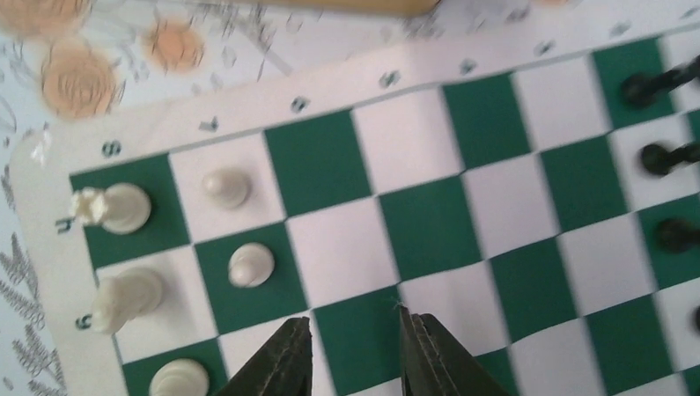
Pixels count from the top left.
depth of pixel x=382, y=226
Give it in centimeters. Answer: It's 15.3 centimeters away.
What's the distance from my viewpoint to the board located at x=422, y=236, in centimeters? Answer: Estimated at 15.4 centimeters.
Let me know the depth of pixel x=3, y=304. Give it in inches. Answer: It's 5.5 inches away.
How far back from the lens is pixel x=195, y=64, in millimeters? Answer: Approximately 151 millimeters.
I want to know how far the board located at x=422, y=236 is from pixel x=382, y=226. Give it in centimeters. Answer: It comes to 1.7 centimeters.
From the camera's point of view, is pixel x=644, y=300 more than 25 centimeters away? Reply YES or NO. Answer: NO
